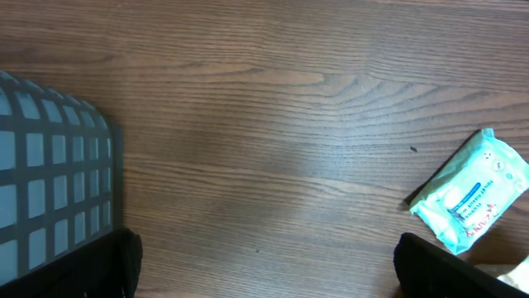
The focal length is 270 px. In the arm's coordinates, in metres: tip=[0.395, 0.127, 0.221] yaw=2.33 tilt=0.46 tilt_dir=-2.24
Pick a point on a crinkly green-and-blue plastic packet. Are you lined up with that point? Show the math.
Crinkly green-and-blue plastic packet: pixel (467, 195)
Where the gripper would land: (277, 177)
Gap right in the image ≈ 0.202 m
Gap up in the image ≈ -0.012 m
Image right, in the arm's axes = (cos(yaw), sin(yaw)) = (cos(2.33), sin(2.33)) = (-0.688, 0.725)
Image up, in the arm's axes = (-sin(yaw), cos(yaw)) = (-0.725, -0.688)
Move = gap right · image right + gap up · image up = 0.202 · (-0.688, 0.725) + (-0.012) · (-0.725, -0.688) = (-0.130, 0.155) m
New position = tip + move = (0.395, 0.127) + (-0.130, 0.155) = (0.265, 0.282) m
Length of the move = √((-0.130)² + 0.155²) = 0.202 m
Lined up (within 0.02 m)? 0.202 ≥ 0.02, so no
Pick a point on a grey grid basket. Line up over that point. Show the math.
Grey grid basket: pixel (58, 203)
Where the gripper would land: (277, 177)
Gap right in the image ≈ -0.173 m
Gap up in the image ≈ -0.012 m
Image right, in the arm's axes = (cos(yaw), sin(yaw)) = (cos(2.33), sin(2.33)) = (-0.688, 0.725)
Image up, in the arm's axes = (-sin(yaw), cos(yaw)) = (-0.725, -0.688)
Move = gap right · image right + gap up · image up = -0.173 · (-0.688, 0.725) + (-0.012) · (-0.725, -0.688) = (0.128, -0.117) m
New position = tip + move = (0.395, 0.127) + (0.128, -0.117) = (0.523, 0.010) m
Length of the move = √(0.128² + (-0.117)²) = 0.173 m
Lined up already (within 0.02 m)? 0.173 ≥ 0.02, so no
